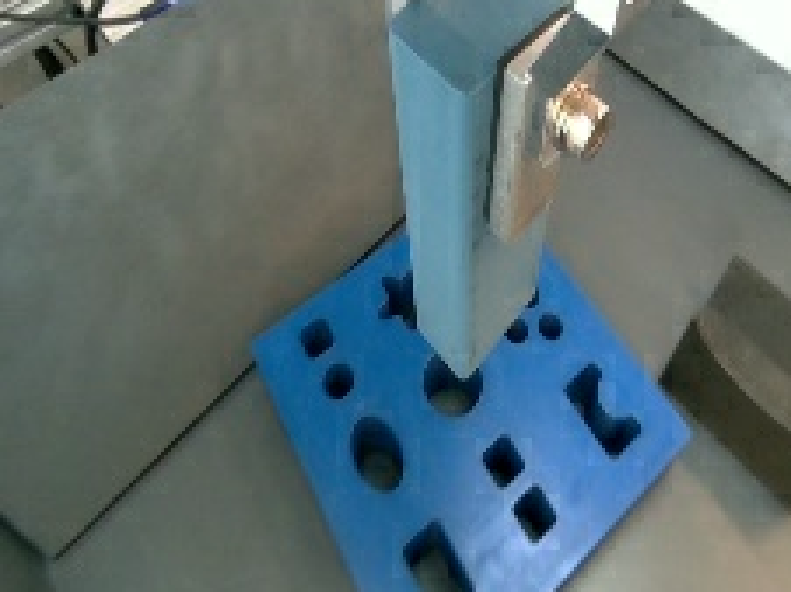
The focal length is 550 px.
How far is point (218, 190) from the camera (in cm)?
42.5
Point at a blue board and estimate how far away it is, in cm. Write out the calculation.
Location: (456, 509)
Edge pixels: (337, 536), (611, 330)
Apparent span = √((611 − 337)² + (536 − 330)²) = 343 px
Physical span ≈ 22.7 cm
Distance from the camera = focal length × physical span / apparent span = 550 × 22.7 / 343 = 36.4 cm
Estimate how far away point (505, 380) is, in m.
0.40
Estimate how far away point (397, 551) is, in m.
0.34
